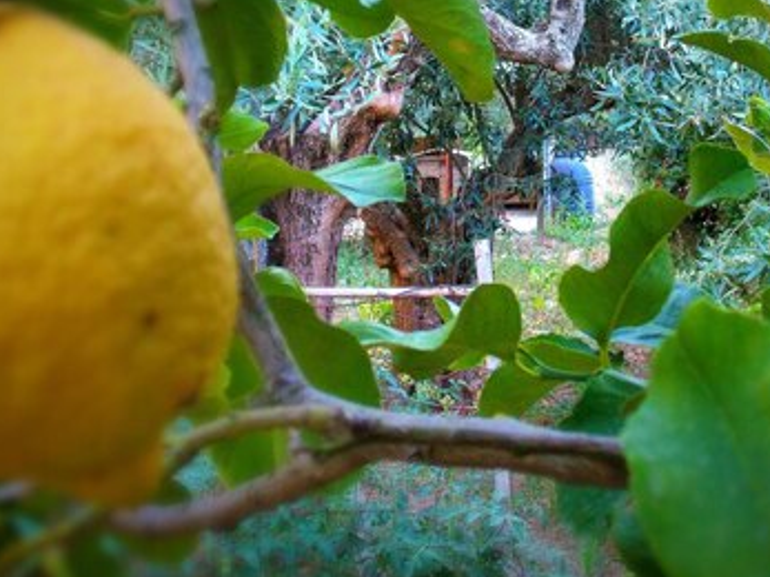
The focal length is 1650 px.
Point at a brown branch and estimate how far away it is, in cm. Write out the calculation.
Pixel: (382, 447)
Endpoints: (116, 513), (617, 442)
Size in pixels = √((617 − 116)² + (513 − 442)²) = 506 px
Actual size ≈ 12.4 cm
Depth = focal length × actual size ÷ size in pixels = 1650 × 12.4 ÷ 506 = 40.4 cm
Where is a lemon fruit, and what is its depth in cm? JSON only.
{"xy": [29, 256], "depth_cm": 27.6}
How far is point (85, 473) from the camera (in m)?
0.291
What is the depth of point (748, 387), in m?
0.350
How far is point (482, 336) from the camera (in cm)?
58.3
